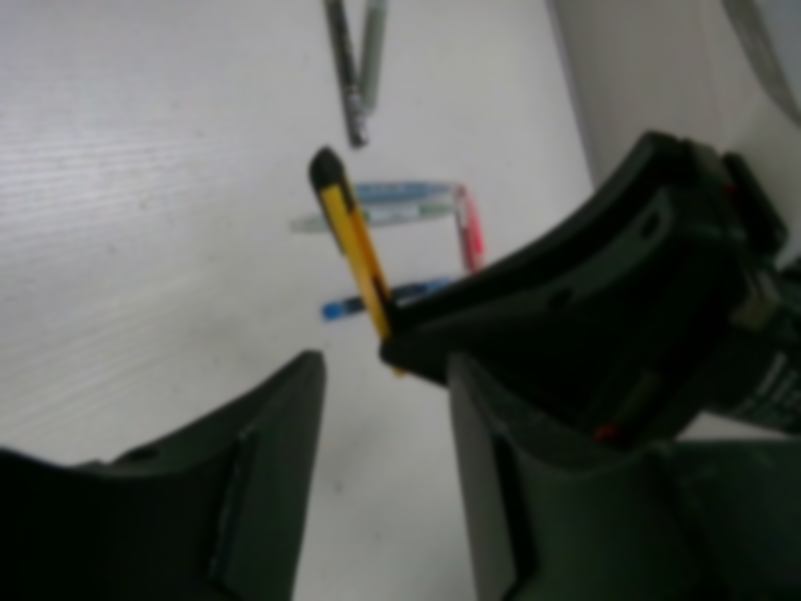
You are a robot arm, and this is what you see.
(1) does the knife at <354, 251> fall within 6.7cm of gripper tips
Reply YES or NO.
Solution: YES
